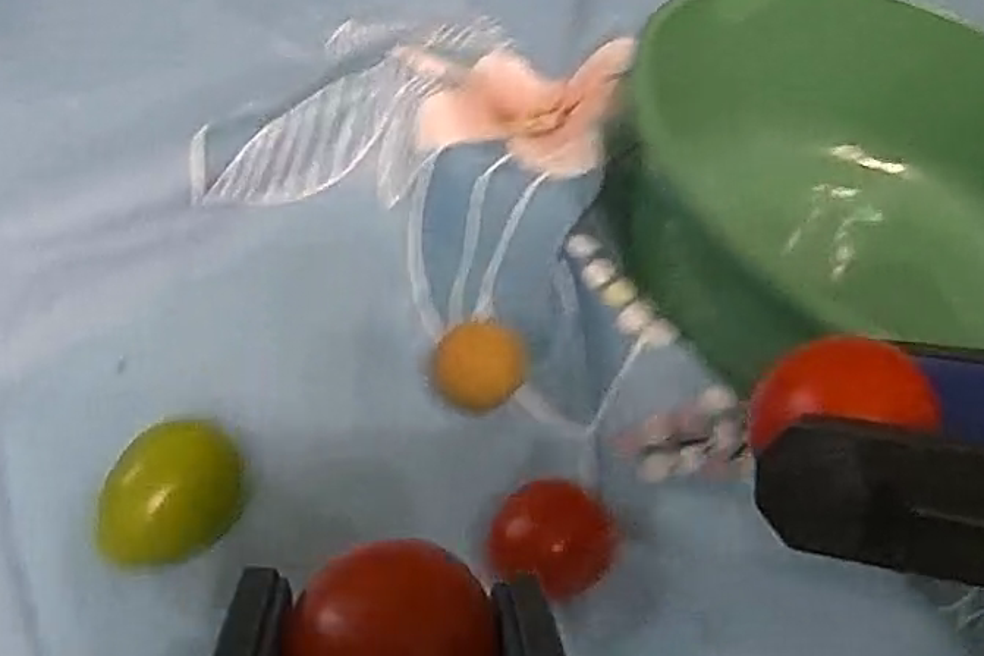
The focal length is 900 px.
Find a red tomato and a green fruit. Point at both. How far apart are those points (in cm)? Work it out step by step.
Red tomato: at (395, 634), depth ≈ 10.4 cm
Green fruit: at (175, 489), depth ≈ 21.6 cm
Gap across the image ≈ 5.5 cm
Depth gap = 21.6 - 10.4 = 11.2 cm
Total distance = √(gap across the image² + depth gap²) = √(5.5² + 11.2²) = 12.5 cm
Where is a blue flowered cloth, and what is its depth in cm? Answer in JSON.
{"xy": [19, 144], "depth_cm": 32.1}
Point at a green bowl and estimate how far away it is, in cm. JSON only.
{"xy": [826, 157], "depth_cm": 31.9}
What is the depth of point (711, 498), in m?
0.217
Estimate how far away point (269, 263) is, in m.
0.292
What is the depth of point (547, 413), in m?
0.259
